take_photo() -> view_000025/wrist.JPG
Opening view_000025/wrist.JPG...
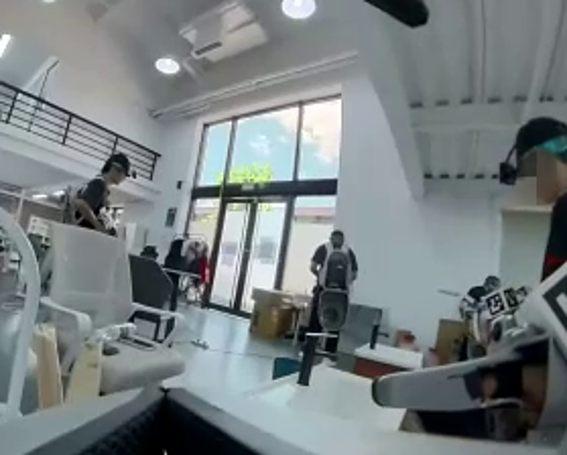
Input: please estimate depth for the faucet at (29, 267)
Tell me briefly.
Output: The depth of the faucet at (29, 267) is 0.8 feet.
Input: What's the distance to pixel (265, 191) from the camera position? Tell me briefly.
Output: The depth of pixel (265, 191) is 18.8 feet.
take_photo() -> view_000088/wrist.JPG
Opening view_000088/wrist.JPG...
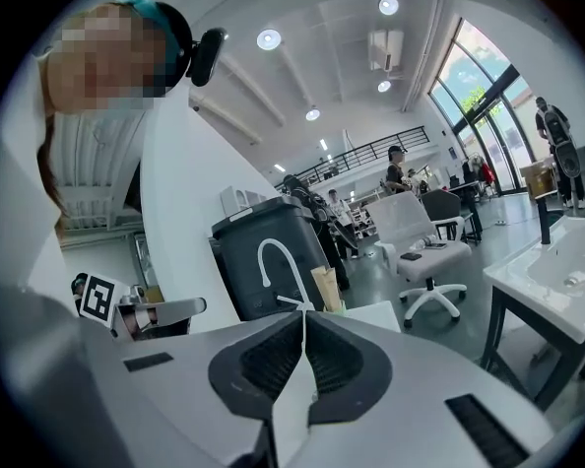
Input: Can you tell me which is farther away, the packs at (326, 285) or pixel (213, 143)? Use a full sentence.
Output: Seen from the camera, of the packs at (326, 285) and pixel (213, 143) the further one is pixel (213, 143).
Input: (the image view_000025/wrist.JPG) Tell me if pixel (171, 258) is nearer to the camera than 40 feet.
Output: Yes
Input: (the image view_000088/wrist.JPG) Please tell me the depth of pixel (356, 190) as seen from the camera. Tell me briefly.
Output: The range from the camera to pixel (356, 190) is 17.8 feet.
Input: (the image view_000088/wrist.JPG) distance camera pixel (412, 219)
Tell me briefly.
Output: From the lens, pixel (412, 219) is about 3.1 feet away.
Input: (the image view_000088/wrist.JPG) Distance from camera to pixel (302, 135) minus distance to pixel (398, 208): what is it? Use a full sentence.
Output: The depth offset of pixel (302, 135) relative to pixel (398, 208) is 13.5 feet.
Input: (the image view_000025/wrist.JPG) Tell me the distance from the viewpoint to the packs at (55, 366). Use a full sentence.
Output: In camera coordinates, the packs at (55, 366) have a depth of 0.9 feet.
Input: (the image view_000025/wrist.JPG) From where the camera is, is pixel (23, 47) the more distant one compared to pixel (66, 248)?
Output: Yes
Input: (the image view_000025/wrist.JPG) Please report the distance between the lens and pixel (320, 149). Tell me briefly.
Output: The z-distance from the camera to pixel (320, 149) is 18.0 feet.
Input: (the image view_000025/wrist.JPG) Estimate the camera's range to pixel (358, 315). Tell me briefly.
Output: From the lens, pixel (358, 315) is about 13.8 feet away.
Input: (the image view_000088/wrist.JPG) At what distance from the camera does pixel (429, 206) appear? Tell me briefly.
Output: The camera's distance to pixel (429, 206) comes out to 3.4 feet.
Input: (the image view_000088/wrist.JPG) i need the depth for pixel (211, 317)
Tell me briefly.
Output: The distance from the camera to pixel (211, 317) is 2.0 feet.
